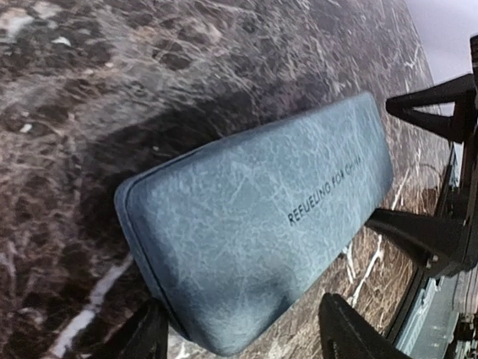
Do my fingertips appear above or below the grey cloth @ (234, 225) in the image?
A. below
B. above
A

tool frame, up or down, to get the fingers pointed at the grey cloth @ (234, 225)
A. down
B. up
B

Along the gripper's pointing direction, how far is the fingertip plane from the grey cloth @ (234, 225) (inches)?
0.4in

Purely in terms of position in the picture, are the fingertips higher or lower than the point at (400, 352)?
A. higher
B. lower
A

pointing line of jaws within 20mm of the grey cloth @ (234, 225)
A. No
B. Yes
A

